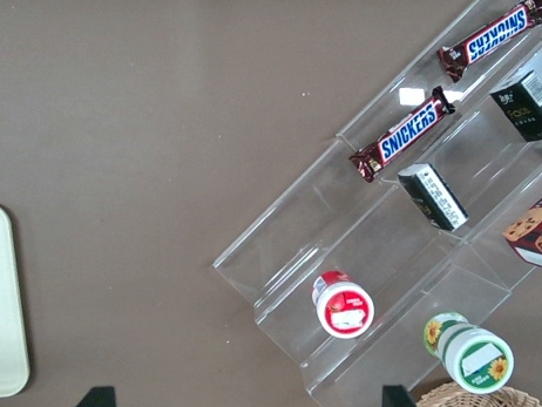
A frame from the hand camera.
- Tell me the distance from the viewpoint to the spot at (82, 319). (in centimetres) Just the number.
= 61.3
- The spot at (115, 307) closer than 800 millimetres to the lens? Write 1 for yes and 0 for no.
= 1
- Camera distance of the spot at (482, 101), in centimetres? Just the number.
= 57.7
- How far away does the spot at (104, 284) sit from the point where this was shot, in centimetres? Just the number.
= 61.0
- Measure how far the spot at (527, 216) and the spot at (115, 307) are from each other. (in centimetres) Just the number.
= 49.8
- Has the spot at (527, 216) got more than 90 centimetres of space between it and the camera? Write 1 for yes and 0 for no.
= 0
